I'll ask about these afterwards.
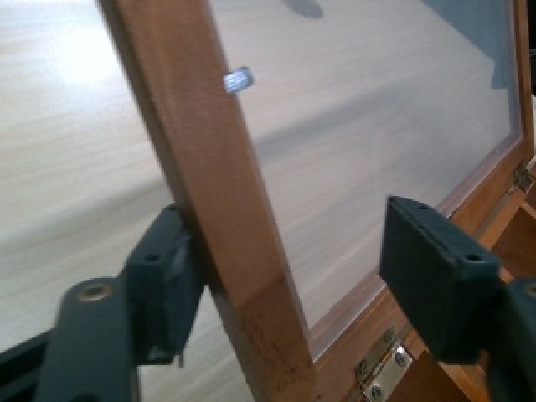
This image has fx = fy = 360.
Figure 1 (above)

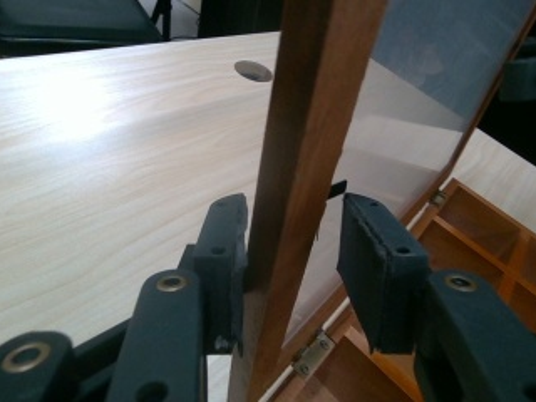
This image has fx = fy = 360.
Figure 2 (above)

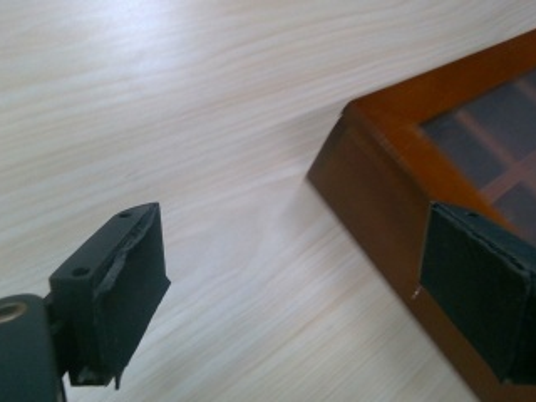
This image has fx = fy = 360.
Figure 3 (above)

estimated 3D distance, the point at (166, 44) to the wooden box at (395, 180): 6.9 inches
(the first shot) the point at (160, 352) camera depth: 2.7 inches
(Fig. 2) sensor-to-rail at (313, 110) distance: 2.4 inches
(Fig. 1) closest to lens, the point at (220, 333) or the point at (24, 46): the point at (220, 333)
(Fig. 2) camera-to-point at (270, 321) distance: 3.6 inches
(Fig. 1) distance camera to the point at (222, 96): 2.8 inches
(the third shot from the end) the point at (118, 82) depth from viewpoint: 8.7 inches
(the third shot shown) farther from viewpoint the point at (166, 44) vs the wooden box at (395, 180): the point at (166, 44)
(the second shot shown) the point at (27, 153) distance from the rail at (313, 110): 10.5 inches
